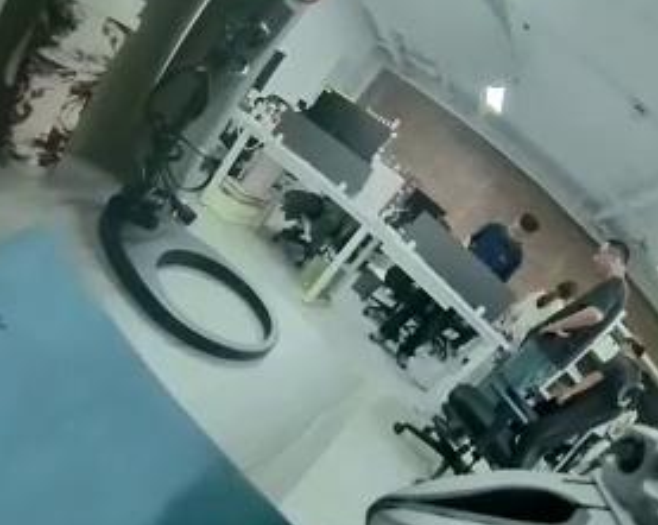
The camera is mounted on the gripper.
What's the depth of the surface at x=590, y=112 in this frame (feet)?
9.9
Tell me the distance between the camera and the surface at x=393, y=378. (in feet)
8.2
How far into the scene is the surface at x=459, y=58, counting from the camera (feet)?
13.0
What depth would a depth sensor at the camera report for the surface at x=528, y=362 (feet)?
6.8
